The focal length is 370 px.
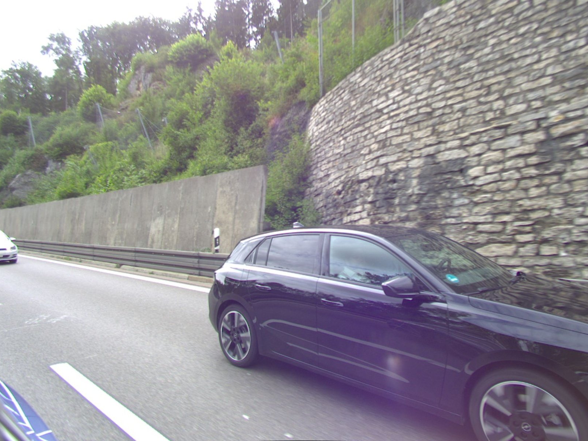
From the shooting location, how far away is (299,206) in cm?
1044

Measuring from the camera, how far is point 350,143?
9.32 metres

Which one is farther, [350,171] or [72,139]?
[72,139]

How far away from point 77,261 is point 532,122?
57.9 ft

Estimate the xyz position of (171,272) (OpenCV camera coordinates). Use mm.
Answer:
(-3713, 1544, 11236)

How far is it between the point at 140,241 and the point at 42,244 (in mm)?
10679

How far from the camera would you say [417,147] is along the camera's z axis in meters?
6.94

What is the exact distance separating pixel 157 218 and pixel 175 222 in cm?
136

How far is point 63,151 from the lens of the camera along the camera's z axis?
40.7m

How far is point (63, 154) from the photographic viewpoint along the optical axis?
40537mm

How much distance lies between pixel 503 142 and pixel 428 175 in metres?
1.30

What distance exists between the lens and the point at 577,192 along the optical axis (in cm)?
506

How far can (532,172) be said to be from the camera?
5.50 m

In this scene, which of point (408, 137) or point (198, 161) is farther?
point (198, 161)

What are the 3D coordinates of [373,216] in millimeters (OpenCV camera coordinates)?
(1605, -75, 7311)

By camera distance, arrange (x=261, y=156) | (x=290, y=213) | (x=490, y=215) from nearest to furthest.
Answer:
(x=490, y=215)
(x=290, y=213)
(x=261, y=156)

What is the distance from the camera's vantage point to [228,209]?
34.1 feet

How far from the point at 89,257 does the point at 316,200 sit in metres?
11.3

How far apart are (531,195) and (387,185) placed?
2420 mm

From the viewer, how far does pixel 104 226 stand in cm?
1663

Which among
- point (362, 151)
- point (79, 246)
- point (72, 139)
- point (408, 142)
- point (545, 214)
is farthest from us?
point (72, 139)

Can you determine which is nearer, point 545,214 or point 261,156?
point 545,214

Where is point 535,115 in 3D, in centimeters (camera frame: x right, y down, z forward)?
(380, -160, 564)
